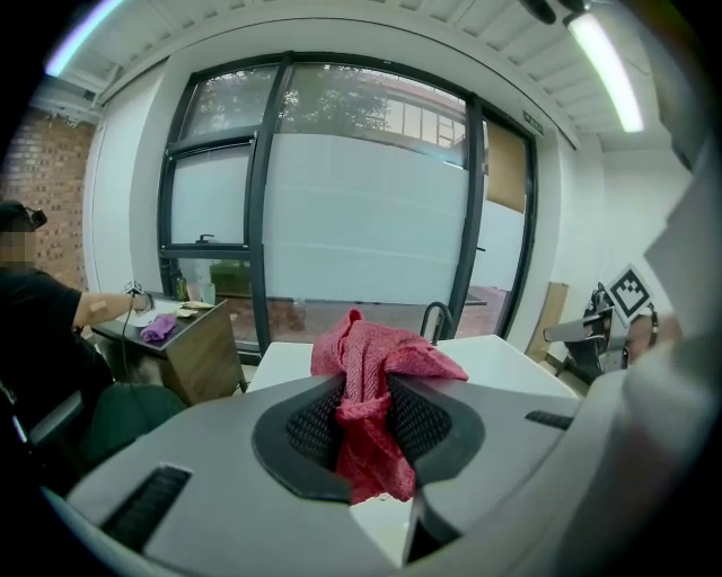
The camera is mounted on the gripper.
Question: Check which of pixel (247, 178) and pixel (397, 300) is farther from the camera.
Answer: pixel (397, 300)

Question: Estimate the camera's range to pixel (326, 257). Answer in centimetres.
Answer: 121

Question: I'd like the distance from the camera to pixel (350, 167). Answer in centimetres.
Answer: 106

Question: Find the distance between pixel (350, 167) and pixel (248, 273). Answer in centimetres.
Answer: 109

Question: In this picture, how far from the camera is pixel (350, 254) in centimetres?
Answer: 123

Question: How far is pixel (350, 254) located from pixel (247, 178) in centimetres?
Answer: 90

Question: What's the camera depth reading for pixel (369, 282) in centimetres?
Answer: 131

